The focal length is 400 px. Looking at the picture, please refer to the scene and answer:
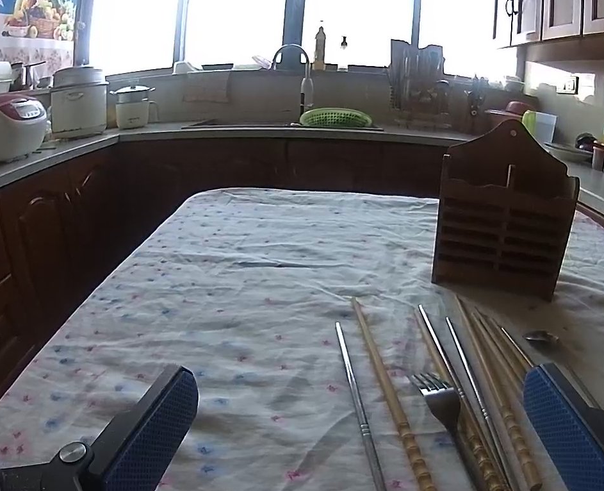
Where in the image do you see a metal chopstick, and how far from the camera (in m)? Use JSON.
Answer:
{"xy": [369, 457], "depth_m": 0.221}

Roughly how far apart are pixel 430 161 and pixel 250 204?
104.2 cm

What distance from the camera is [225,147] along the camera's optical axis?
155.9 centimetres

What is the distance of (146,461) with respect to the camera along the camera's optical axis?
0.077 m

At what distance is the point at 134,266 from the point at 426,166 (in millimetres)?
1323

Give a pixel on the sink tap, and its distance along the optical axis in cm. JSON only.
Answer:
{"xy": [306, 84], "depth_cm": 198.0}

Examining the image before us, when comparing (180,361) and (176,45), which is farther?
(176,45)

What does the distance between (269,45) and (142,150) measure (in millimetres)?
1103

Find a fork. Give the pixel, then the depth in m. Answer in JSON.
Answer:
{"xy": [443, 399], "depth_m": 0.260}

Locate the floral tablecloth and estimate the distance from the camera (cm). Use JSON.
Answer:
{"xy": [241, 277], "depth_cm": 45.3}

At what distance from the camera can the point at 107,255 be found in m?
1.541

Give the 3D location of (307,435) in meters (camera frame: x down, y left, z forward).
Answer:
(0.125, -0.001, 0.242)

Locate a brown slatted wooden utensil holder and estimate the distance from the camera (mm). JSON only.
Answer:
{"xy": [507, 226], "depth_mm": 394}

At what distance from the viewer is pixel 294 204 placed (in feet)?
2.359

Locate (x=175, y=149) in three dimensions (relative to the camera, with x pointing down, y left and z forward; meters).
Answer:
(-0.398, 0.538, 1.563)

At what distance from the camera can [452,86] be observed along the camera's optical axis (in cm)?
189.8

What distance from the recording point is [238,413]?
0.260m

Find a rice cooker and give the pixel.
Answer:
(1,130)

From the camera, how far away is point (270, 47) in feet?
7.148

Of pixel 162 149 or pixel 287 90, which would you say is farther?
pixel 287 90

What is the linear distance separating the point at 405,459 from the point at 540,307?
10.64 inches

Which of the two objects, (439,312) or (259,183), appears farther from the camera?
(259,183)

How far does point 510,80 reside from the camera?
1994 millimetres
